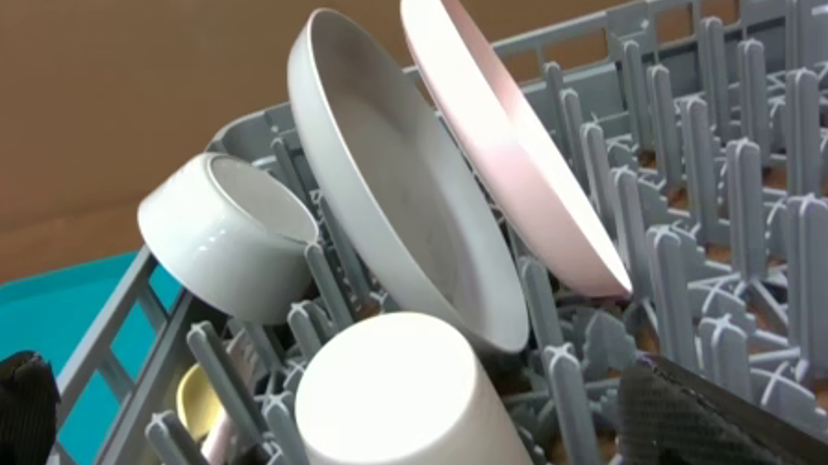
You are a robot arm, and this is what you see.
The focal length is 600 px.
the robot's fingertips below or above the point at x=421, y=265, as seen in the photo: below
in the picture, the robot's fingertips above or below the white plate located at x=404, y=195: below
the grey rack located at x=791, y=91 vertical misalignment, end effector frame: 0.9 inches down
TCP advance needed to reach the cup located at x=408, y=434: 1.6 inches
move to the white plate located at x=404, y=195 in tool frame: 1.4 inches to the right; 3.0 inches down; 8.3 inches forward
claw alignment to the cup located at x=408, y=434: 0.7 inches to the right; 2.2 inches down
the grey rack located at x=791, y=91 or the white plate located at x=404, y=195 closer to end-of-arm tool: the white plate
